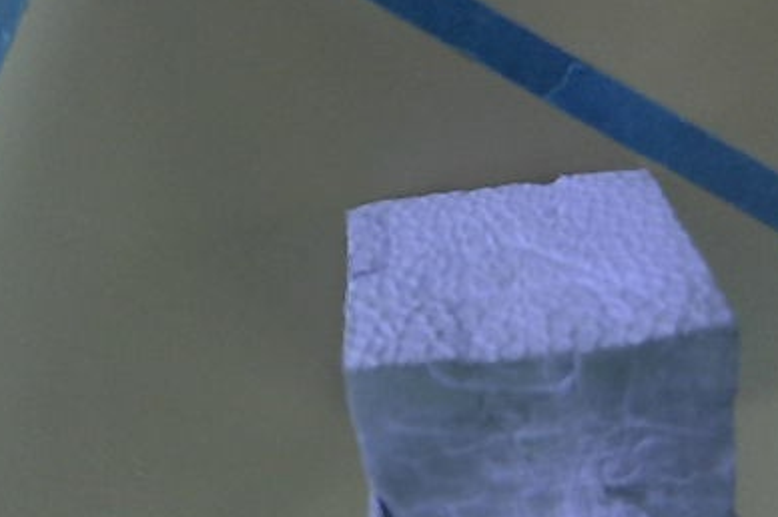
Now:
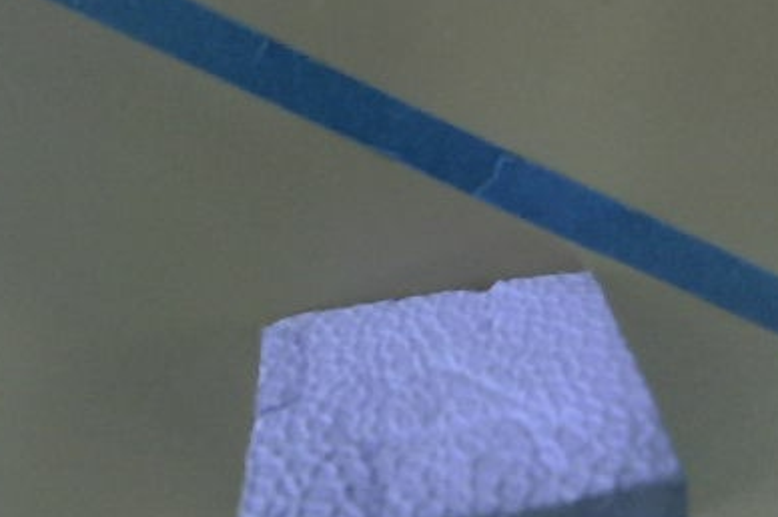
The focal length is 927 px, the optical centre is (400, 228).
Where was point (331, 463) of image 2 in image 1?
[421, 314]
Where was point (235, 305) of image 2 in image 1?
[317, 186]
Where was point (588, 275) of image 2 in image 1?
[645, 172]
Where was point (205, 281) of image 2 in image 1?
[292, 162]
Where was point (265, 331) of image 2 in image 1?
[349, 213]
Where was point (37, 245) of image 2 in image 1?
[144, 117]
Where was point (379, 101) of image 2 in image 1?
[466, 4]
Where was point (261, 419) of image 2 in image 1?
[354, 281]
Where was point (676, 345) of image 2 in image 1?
[715, 253]
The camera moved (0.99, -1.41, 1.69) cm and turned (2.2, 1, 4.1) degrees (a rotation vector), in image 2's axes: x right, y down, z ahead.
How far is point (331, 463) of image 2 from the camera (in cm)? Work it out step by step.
In image 1: (421, 314)
Lens distortion: small
Without the rotation = (421, 314) rotated by (-2.2, -1, -4.1) degrees = (412, 349)
Parallax in y = 349 − 463 = -114 px
Pixels from centre = 349 − 228 = 121 px
Depth = (focal length × move down − pixels from centre × move ahead) / parallax = (927 × (-1.41) − 121 × 1.69) / (-114) = (-1307.07 − 204.49) / (-114) = -1511.56 / (-114) = 13.3 cm
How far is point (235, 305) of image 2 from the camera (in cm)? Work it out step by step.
In image 1: (317, 186)
Lens distortion: small
Without the rotation = (317, 186) rotated by (-2.2, -1, -4.1) degrees = (299, 228)
Parallax in y = 228 − 305 = -77 px
Pixels from centre = 228 − 228 = 0 px
Depth = (focal length × move down − pixels from centre × move ahead) / parallax = (927 × (-1.41) − 0 × 1.69) / (-77) = (-1307.07 − 0) / (-77) = -1307.07 / (-77) = 17.0 cm
